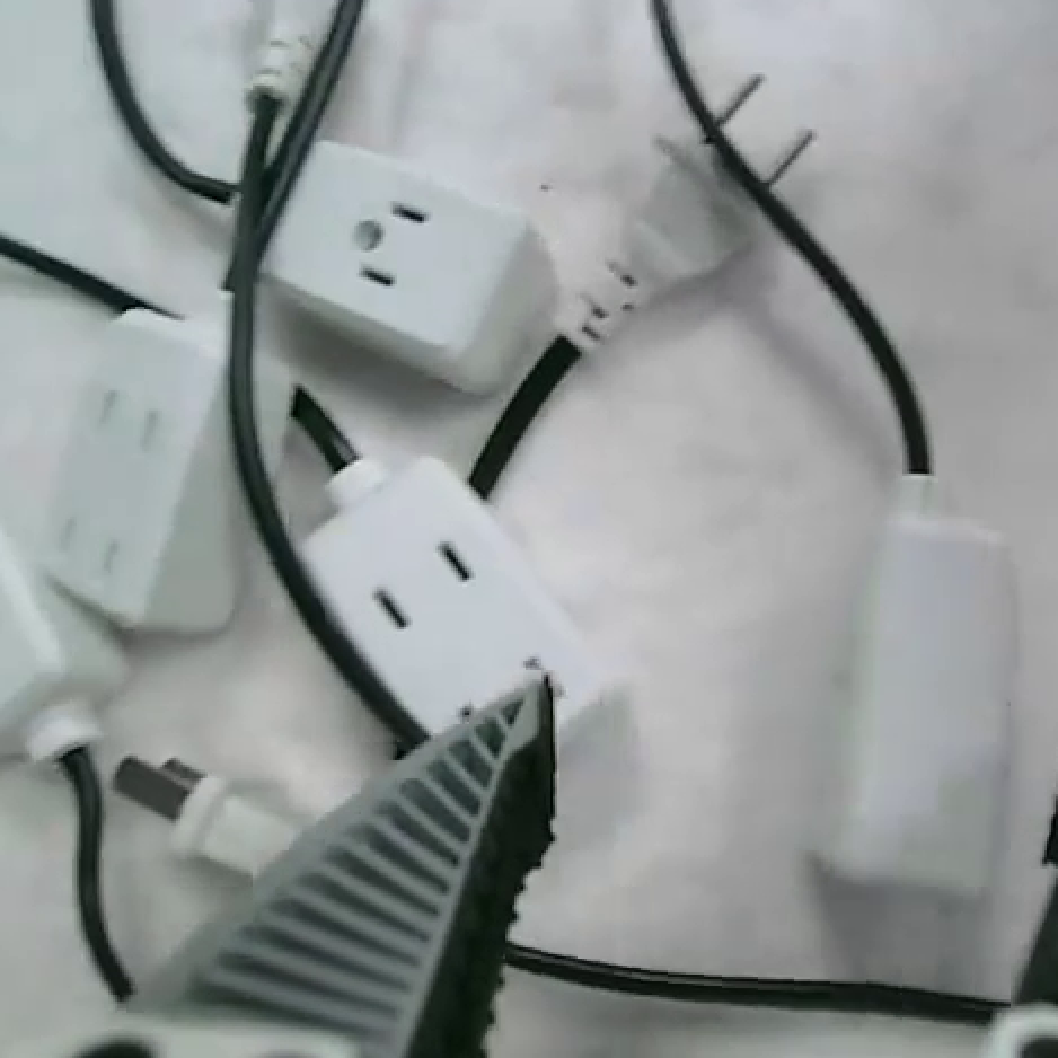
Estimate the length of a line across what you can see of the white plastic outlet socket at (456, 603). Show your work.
Physical span ≈ 2.8 cm
Edges: (370, 664), (524, 557)
Span in the image = sqrt((524 - 370)^2 + (664 - 557)^2) = 188 px
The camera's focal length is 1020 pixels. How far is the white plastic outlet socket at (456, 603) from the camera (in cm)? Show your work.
Depth = focal length * physical span / span in the image = 1020 * 2.8 / 188 = 15.2 cm
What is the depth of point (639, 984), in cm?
14.6
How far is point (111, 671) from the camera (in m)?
0.165
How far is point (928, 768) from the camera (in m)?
0.143
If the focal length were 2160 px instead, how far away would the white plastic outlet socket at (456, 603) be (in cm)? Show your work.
Depth = focal length * physical span / span in the image = 2160 * 2.8 / 188 = 32.2 cm
